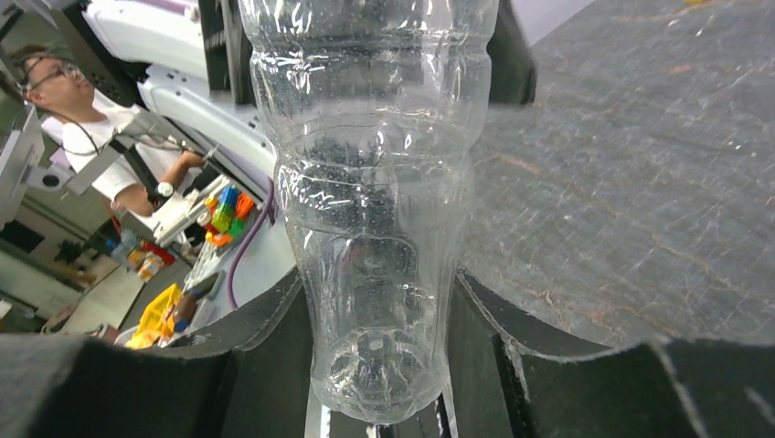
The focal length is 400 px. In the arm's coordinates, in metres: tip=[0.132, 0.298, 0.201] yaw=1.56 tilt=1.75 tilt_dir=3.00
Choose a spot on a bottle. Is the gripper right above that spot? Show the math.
Bottle: at (369, 67)
Spot straight below the gripper: below the image
Gap right in the image ≈ 0.042 m
Gap up in the image ≈ -0.014 m, ignoring height (the point only appears above the landing spot because of the viewpoint)
Image right, in the arm's axes = (cos(yaw), sin(yaw)) = (cos(1.56), sin(1.56)) = (0.011, 1.000)
Image up, in the arm's axes = (-sin(yaw), cos(yaw)) = (-1.000, 0.011)
Move = gap right · image right + gap up · image up = 0.042 · (0.011, 1.000) + (-0.014) · (-1.000, 0.011) = (0.014, 0.042) m
New position = tip + move = (0.132, 0.298) + (0.014, 0.042) = (0.146, 0.340) m
Distance to move = √(0.014² + 0.042²) = 0.044 m
Lined up (within 0.02 m)? 0.044 ≥ 0.02, so no
